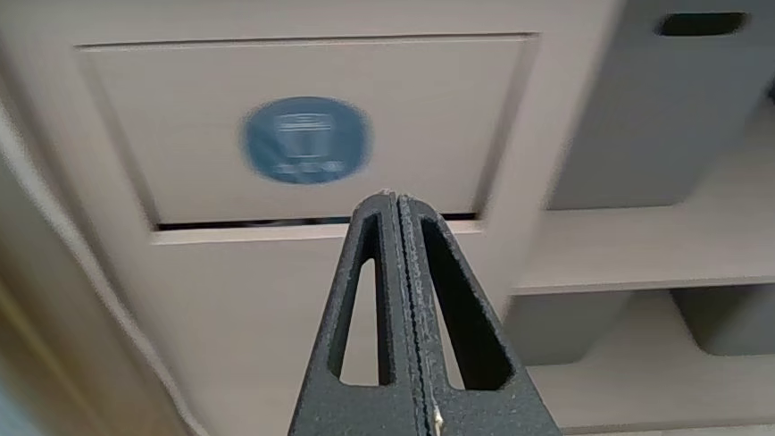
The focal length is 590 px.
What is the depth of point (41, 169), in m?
0.43
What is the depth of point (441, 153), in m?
0.48
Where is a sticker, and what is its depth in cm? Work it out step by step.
Pixel: (306, 130)
Edge pixels: (244, 140), (368, 140)
Size in the image = 368 - 244 = 124 px
Actual size ≈ 9.8 cm
Distance = focal length * actual size / size in the image = 590 * 9.8 / 124 = 46.6 cm
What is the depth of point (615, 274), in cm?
66.0
